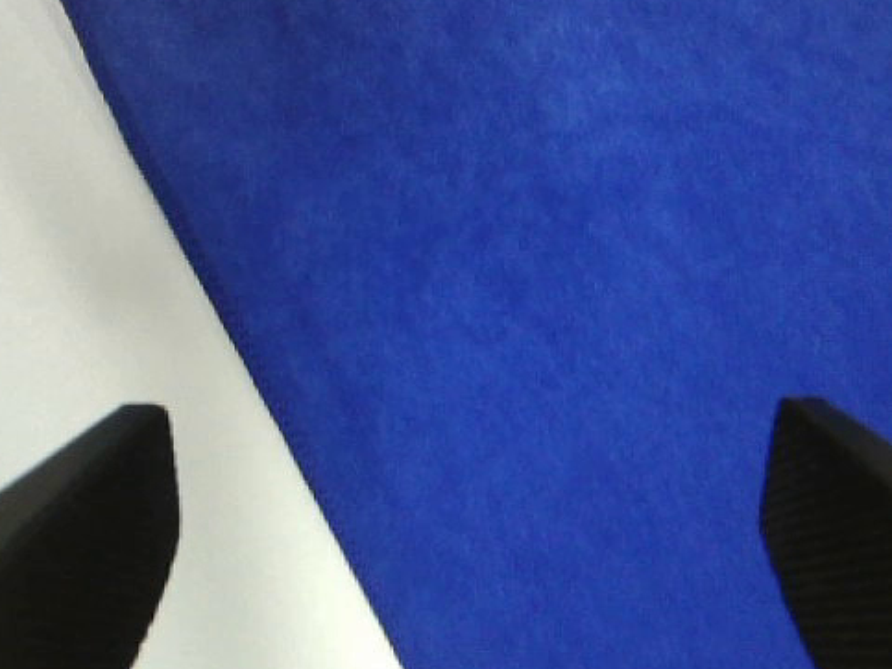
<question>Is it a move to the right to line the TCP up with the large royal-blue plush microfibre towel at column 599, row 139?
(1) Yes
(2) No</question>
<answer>1</answer>
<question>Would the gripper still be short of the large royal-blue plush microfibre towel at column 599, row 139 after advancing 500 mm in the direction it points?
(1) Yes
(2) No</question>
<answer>2</answer>
